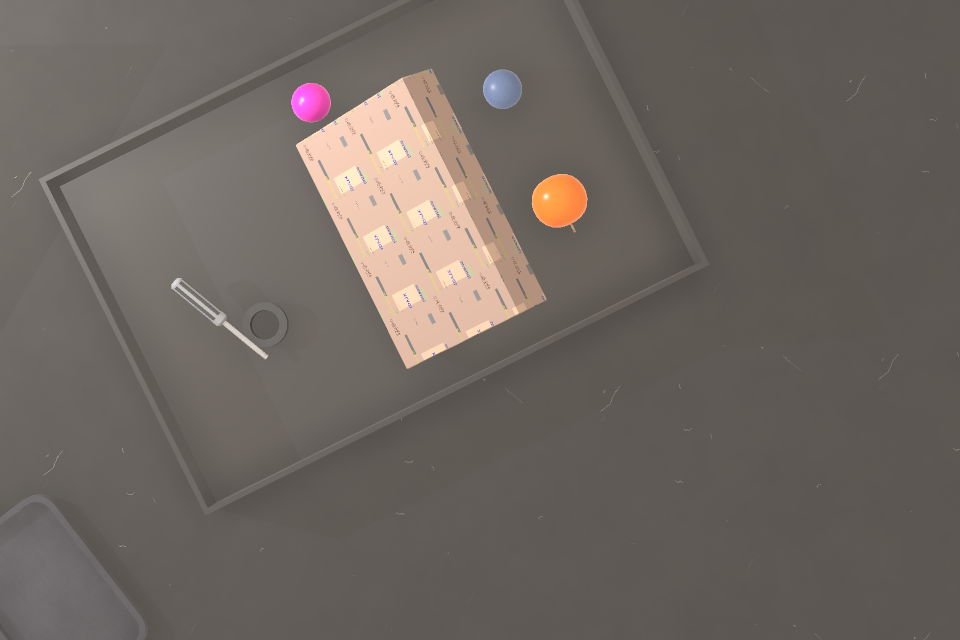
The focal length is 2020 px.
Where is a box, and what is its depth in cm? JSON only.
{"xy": [420, 218], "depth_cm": 211.0}
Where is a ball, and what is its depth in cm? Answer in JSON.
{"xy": [502, 89], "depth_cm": 217.9}
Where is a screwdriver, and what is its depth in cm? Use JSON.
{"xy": [209, 310], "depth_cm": 218.1}
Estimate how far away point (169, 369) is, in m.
2.220
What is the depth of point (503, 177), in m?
2.222
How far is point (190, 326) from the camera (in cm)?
222.0
